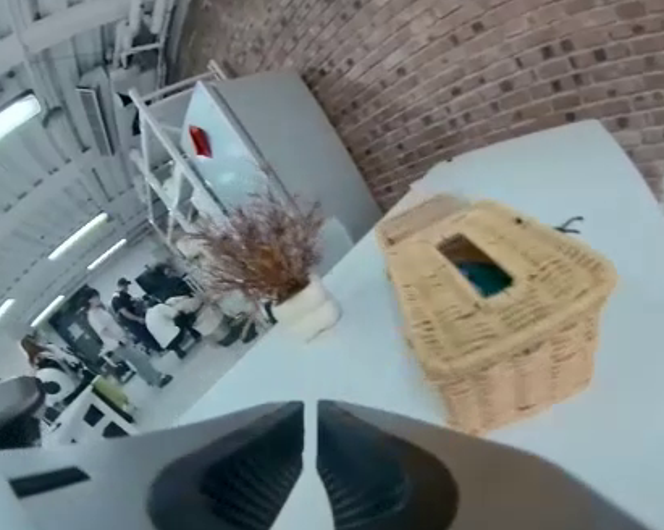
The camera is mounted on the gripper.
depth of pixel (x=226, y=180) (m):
1.094
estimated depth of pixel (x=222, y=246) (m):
0.275
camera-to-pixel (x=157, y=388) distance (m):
2.542
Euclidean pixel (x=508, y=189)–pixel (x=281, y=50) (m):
1.357
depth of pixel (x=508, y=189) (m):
0.458
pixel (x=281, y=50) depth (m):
1.092
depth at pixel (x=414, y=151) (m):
1.101
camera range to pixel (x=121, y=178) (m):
3.202
